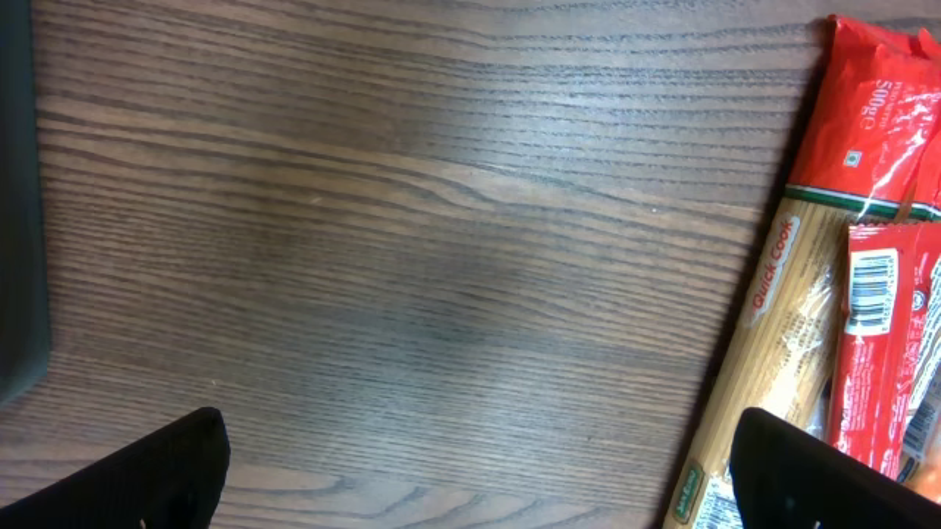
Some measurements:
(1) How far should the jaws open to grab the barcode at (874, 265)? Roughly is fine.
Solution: 2 cm
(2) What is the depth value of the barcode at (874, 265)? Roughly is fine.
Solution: 17 cm
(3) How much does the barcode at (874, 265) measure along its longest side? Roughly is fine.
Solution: 3 cm
